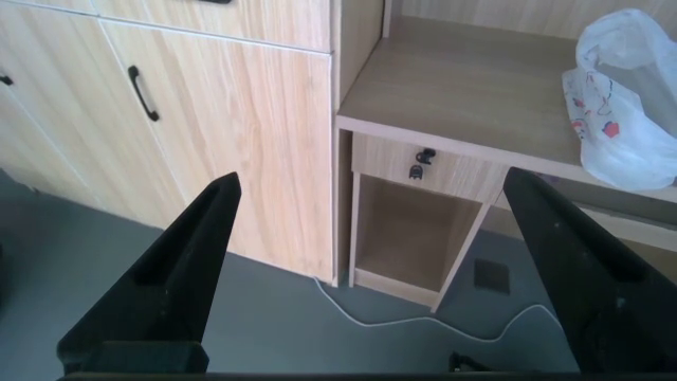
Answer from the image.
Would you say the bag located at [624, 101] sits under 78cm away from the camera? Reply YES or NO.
YES
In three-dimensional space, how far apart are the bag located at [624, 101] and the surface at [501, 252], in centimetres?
76.9
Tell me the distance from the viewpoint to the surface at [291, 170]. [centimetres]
71.1
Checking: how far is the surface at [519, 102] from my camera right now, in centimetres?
61.7
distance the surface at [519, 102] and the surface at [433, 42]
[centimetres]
24.2
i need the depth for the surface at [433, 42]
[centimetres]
75.0
